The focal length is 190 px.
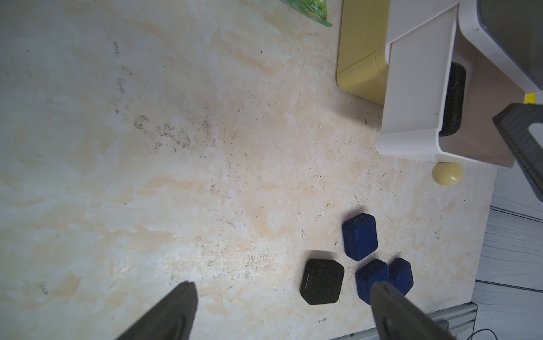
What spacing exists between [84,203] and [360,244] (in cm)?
32.3

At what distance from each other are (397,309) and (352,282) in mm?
290

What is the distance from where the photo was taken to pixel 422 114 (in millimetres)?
167

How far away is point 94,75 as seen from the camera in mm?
154

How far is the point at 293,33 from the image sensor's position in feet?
0.754

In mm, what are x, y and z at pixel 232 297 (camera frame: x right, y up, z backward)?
(-54, -131, -226)

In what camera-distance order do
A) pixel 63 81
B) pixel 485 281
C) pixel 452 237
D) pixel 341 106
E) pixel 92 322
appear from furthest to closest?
pixel 485 281 → pixel 452 237 → pixel 341 106 → pixel 92 322 → pixel 63 81

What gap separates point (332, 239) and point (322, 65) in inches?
9.20

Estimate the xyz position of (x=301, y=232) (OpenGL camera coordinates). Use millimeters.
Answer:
(33, -68, -265)

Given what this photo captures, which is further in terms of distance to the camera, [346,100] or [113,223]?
[346,100]

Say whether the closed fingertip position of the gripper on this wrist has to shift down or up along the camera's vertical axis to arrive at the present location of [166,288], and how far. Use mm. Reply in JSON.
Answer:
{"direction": "down", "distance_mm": 52}

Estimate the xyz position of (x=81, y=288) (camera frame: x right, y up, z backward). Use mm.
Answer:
(-170, -86, -163)

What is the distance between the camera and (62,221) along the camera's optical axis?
154 millimetres

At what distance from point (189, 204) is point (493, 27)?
0.285 m

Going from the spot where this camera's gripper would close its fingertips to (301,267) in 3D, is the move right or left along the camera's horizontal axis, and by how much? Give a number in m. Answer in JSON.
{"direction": "right", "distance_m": 0.033}

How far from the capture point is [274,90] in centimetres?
22.6

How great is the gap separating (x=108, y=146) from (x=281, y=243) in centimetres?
20.4

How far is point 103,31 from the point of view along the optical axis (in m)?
0.154

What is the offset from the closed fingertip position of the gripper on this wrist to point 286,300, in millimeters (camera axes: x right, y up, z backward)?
(12, -106, -168)

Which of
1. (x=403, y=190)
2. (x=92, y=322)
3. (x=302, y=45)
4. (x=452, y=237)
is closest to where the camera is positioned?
(x=92, y=322)

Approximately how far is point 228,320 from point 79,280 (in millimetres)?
150

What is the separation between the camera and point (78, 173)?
0.155 meters

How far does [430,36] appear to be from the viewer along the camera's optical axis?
169 mm

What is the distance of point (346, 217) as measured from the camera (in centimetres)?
30.2

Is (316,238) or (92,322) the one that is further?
(316,238)

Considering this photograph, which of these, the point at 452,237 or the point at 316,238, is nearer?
the point at 316,238

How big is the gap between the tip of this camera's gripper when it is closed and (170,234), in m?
0.144
